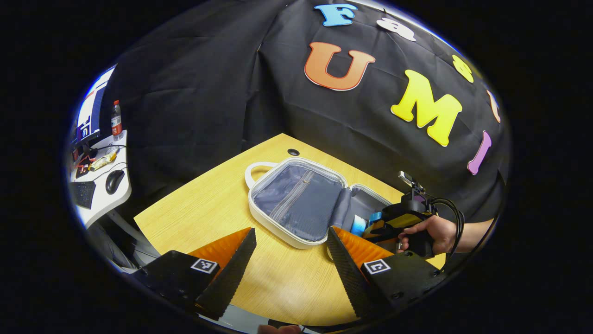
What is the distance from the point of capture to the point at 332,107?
57.7cm

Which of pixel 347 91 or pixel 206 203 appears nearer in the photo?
pixel 206 203

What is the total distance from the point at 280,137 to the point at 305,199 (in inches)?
17.18

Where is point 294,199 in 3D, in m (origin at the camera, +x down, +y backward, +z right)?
(0.083, -0.340, -0.003)

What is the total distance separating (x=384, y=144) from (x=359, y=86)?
1.023 feet

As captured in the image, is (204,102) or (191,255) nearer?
(191,255)

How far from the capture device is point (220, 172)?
0.384 meters

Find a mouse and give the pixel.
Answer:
(114,181)

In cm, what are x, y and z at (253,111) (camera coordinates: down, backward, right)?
(-33.6, -68.9, -22.1)

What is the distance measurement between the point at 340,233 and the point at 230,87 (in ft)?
2.498

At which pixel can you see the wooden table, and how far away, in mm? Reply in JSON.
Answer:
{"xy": [194, 203], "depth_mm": 277}

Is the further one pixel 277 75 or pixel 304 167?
pixel 277 75

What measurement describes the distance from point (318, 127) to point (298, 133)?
4.49 inches

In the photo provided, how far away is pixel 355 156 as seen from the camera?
653 millimetres

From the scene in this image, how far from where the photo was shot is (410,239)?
7.38 inches

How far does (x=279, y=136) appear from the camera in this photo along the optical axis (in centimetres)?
69.9

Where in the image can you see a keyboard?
(83,193)

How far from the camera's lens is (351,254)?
0.089 m

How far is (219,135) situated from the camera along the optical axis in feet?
2.220

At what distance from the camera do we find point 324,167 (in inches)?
17.97

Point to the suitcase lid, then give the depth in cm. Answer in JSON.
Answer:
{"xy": [296, 199], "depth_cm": 34.2}
